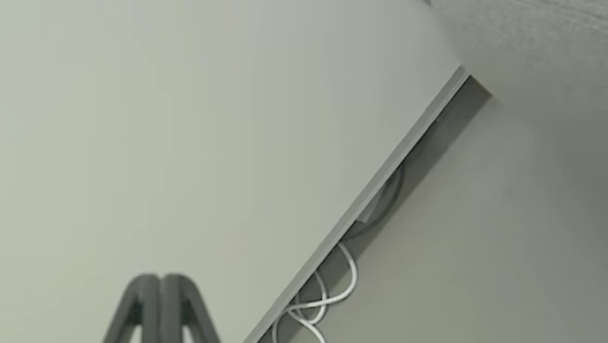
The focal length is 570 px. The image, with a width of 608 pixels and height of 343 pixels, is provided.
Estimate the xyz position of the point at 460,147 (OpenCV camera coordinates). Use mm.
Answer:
(204, -29, 842)

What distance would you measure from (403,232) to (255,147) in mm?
249

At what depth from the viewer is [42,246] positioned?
2.281 ft

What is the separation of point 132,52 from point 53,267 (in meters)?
0.303

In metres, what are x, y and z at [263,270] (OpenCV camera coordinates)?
(-0.057, 0.142, 0.820)

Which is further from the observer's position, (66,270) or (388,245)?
(388,245)

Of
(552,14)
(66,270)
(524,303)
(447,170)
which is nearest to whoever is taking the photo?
(552,14)

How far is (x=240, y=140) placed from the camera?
2.413 feet

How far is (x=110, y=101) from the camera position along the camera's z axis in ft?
2.174

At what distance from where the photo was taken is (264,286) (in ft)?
2.724

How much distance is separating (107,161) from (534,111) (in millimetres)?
479

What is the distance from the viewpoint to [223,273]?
80.1 centimetres

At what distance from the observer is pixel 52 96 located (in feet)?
2.091

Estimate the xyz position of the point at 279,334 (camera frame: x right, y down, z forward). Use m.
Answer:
(-0.038, 0.271, 0.940)

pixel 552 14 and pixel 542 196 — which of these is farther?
pixel 542 196

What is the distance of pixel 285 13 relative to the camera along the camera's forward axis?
70.0 centimetres

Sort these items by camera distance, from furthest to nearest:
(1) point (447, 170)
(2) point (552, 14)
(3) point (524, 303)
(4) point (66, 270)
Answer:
(1) point (447, 170) → (4) point (66, 270) → (3) point (524, 303) → (2) point (552, 14)

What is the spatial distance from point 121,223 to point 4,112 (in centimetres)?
20.3

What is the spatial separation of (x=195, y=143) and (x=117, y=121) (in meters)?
0.102

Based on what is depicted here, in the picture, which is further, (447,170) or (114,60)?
(447,170)

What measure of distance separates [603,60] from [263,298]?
2.047 ft

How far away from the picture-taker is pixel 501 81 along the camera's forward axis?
1.345 feet

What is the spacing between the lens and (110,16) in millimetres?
633
